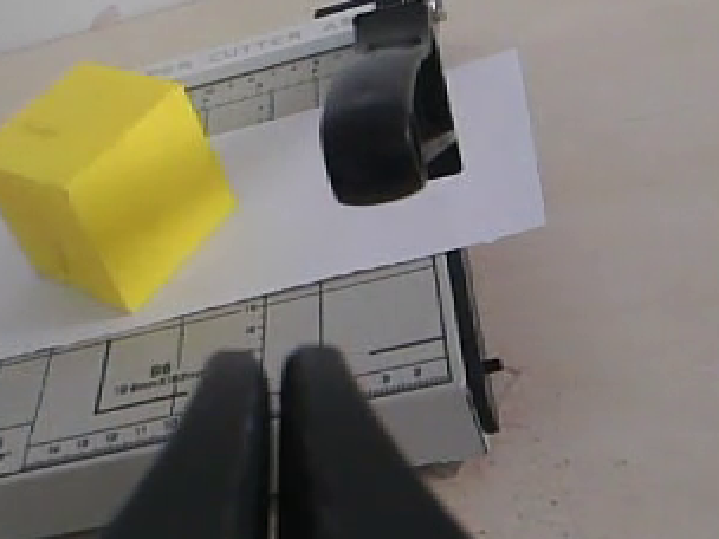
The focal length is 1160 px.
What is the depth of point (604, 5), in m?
0.539
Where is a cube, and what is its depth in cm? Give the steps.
Pixel: (105, 180)
Edges: (43, 95), (179, 265)
Size in the image = sqrt((179 - 43)**2 + (265 - 95)**2) = 218 px
True size ~ 8.1 cm
Distance = focal length * true size / size in the image = 1160 * 8.1 / 218 = 43.1 cm
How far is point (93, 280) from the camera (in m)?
0.417
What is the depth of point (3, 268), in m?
0.463
